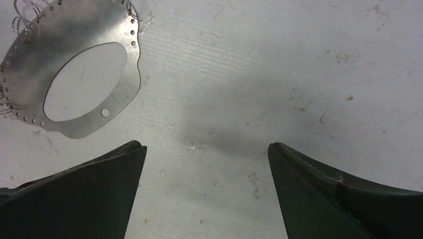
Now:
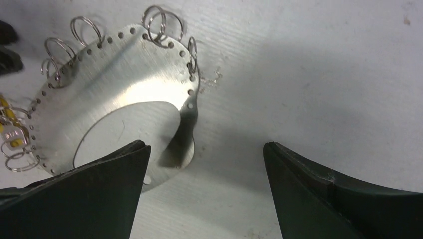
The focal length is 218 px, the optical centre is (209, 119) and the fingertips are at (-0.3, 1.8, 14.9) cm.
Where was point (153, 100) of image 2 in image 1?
[104, 42]
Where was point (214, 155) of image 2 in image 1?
[156, 82]
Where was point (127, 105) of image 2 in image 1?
[84, 50]
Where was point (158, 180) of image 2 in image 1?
[114, 111]
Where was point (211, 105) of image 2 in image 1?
[149, 41]
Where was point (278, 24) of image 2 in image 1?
out of view
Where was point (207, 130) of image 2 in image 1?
[148, 62]
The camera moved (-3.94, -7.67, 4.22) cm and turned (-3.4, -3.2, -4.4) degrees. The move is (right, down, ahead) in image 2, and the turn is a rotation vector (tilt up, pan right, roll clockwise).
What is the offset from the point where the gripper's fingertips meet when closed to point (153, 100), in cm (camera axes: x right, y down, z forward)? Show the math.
In image 1: (104, 42)
Lens distortion: small
Corrected for the turn = (104, 42) rotated by (3.4, 3.2, 4.4) degrees = (123, 22)
Shift in y = 22 - 100 = -78 px
Pixels from centre = 22 - 119 = -97 px
Depth = (focal length × move down - pixels from centre × move ahead) / shift = (218 × (-7.67) - (-97) × 4.22) / (-78) = (-1672.06 - (-409.34)) / (-78) = -1262.72 / (-78) = 16.2 cm
Right of the camera = (x - centre x) × depth / focal length = (153 - 209) × 16.2 / 218 = -4.2 cm
Down from the camera = (y - centre y) × depth / focal length = (100 - 119) × 16.2 / 218 = -1.4 cm
Offset = (right, down, depth) - fingertips = (-4.2, -1.4, 16.2) - (-0.3, 1.8, 14.9) = (-3.9, -3.2, 1.3) cm
If I closed now, would that point be between the fingertips? no
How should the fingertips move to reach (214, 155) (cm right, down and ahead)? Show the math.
In image 1: (156, 82)
Lens distortion: small
Corrected for the turn = (156, 82) rotated by (3.4, 3.2, 4.4) degrees = (172, 66)
Shift in y = 66 - 155 = -89 px
Pixels from centre = 66 - 119 = -53 px
Depth = (focal length × move down - pixels from centre × move ahead) / shift = (218 × (-7.67) - (-53) × 4.22) / (-89) = (-1672.06 - (-223.66)) / (-89) = -1448.4 / (-89) = 16.3 cm
Right of the camera = (x - centre x) × depth / focal length = (214 - 209) × 16.3 / 218 = 0.4 cm
Down from the camera = (y - centre y) × depth / focal length = (155 - 119) × 16.3 / 218 = 2.7 cm
Offset = (right, down, depth) - fingertips = (0.4, 2.7, 16.3) - (-0.3, 1.8, 14.9) = (0.7, 0.9, 1.4) cm
If I closed now, would that point be between the fingertips? maybe
